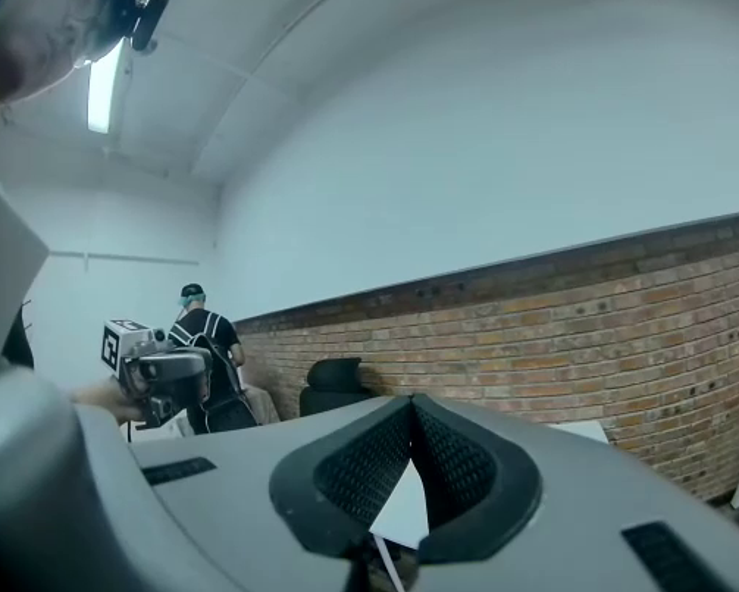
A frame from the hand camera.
Looking at this photo, is the distant person farther from the camera than the point at (604, 332)? Answer yes or no. Yes
Distance of the point at (225, 392) from the lens? About 53.3 inches
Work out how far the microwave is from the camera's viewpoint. Not in the image
